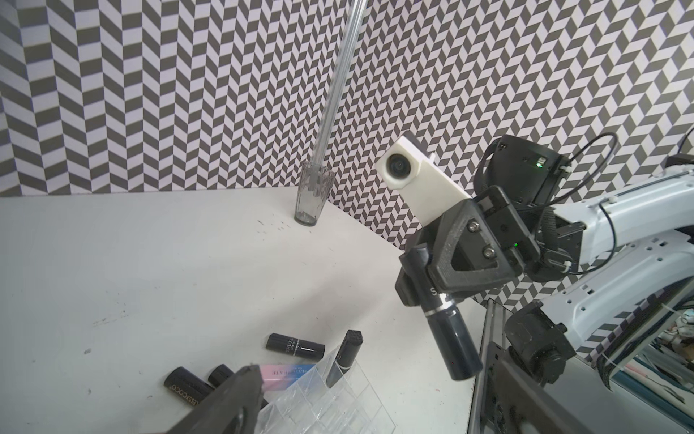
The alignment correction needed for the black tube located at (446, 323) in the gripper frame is 5 centimetres right and 2 centimetres down.
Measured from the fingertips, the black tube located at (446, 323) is 7 centimetres away.
